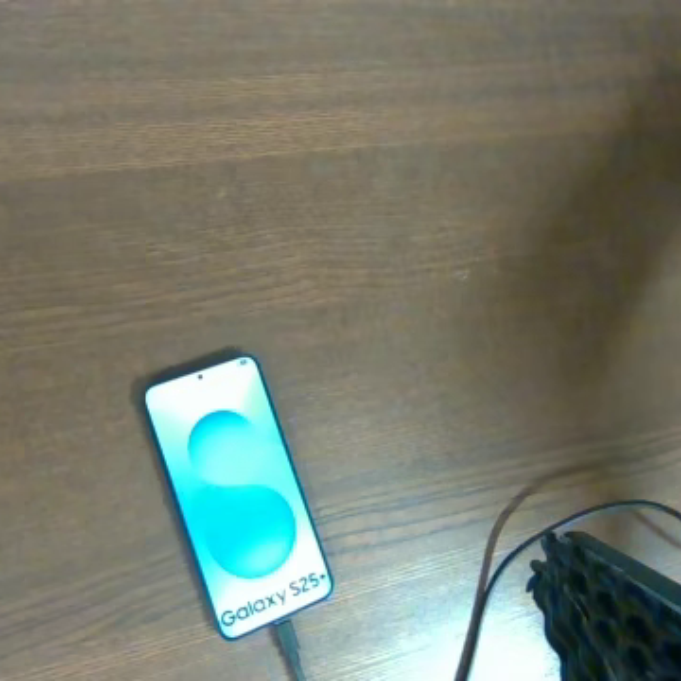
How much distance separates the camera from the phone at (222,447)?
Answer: 372mm
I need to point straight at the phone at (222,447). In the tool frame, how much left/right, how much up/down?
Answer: left by 27mm; down by 149mm
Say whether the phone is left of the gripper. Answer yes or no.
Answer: yes
